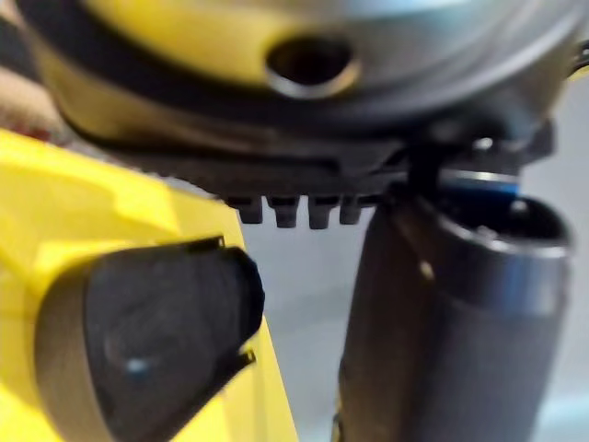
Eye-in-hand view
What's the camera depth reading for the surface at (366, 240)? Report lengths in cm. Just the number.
7.2
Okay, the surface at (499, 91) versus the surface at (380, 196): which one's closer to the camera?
surface at (499, 91)
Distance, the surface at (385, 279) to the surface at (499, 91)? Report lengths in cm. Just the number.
3.9
